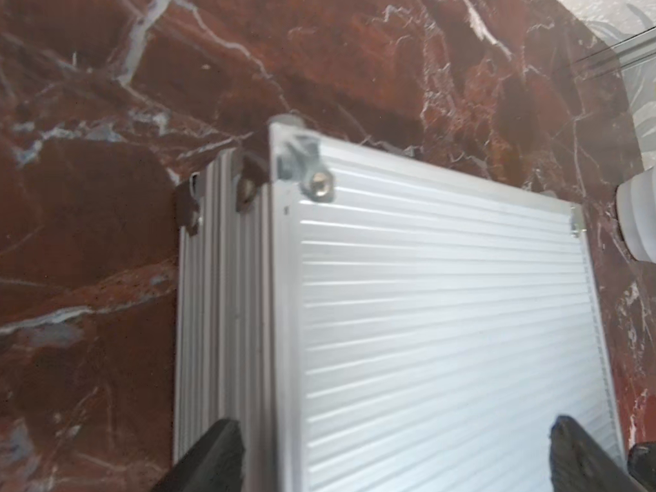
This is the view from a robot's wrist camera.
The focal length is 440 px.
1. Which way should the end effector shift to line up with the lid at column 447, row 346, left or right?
right
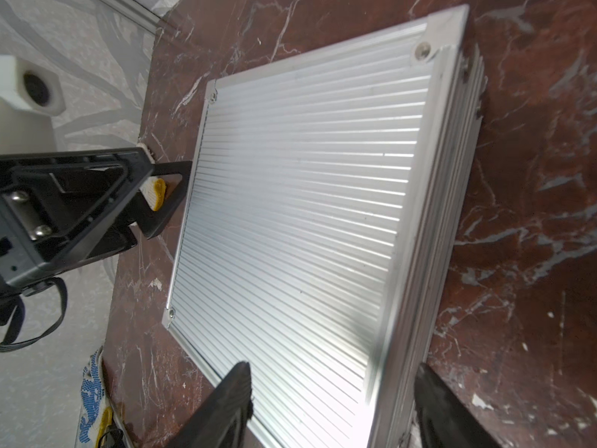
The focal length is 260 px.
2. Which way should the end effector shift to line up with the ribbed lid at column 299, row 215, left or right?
left
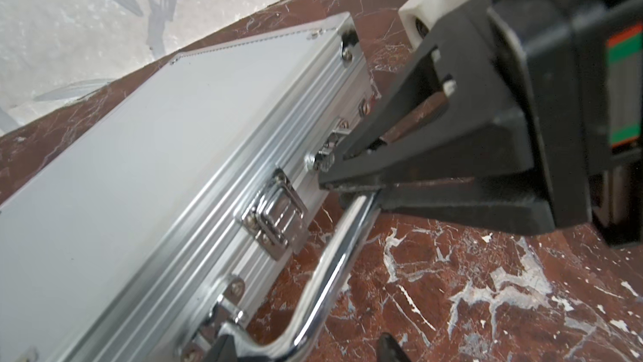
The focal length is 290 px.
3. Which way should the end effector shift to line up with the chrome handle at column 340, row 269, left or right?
right
